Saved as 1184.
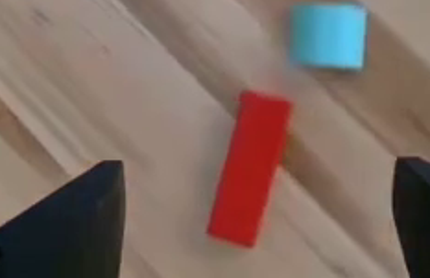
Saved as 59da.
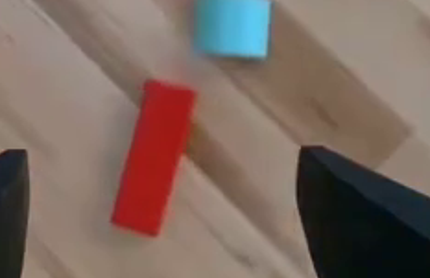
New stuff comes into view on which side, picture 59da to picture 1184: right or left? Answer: Left.
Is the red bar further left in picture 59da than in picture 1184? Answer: Yes.
